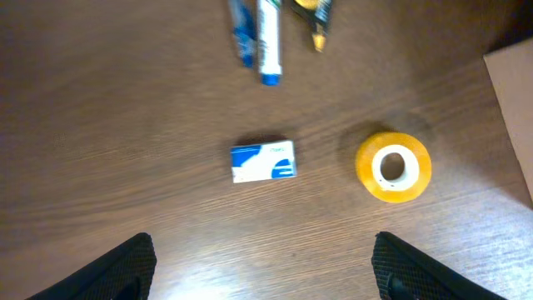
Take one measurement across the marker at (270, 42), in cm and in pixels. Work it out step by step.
True span ≈ 1.6 cm
Edge pixels: (259, 43), (279, 42)
Span in the image = √((279 - 259)² + (43 - 42)²) = 20 px
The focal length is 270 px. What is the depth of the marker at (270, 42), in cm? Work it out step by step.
Distance from the camera = focal length × true span / span in the image = 270 × 1.6 / 20 = 21.6 cm
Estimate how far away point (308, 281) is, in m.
0.254
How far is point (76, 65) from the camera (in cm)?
26.6
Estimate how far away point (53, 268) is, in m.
0.295
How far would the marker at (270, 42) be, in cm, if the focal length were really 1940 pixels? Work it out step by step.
Distance from the camera = focal length × true span / span in the image = 1940 × 1.6 / 20 = 155.2 cm
